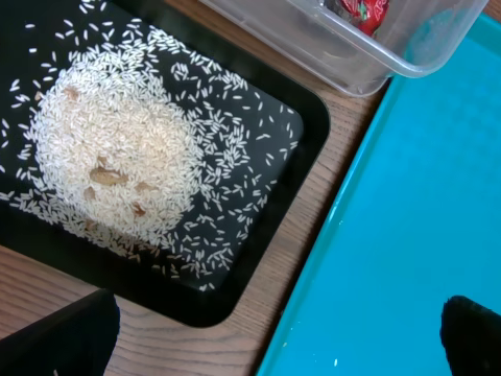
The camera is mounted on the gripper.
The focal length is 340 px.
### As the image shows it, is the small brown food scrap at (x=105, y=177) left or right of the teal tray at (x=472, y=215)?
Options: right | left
left

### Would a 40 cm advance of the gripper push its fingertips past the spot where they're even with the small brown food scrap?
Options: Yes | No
Yes

